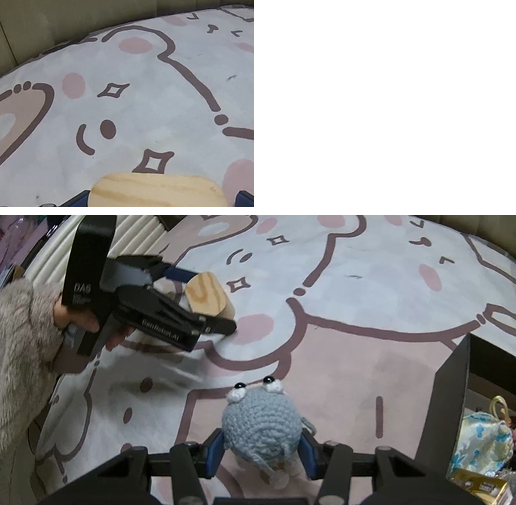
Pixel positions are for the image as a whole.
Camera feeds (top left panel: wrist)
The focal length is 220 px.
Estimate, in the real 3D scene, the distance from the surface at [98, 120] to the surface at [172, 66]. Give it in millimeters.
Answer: 114 mm
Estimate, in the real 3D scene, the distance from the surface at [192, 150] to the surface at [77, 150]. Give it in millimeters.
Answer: 101 mm
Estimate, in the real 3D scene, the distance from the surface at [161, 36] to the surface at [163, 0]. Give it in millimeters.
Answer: 104 mm
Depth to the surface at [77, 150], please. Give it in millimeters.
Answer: 186 mm
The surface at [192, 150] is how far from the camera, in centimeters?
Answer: 17.1 cm
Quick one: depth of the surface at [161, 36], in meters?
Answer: 0.310 m
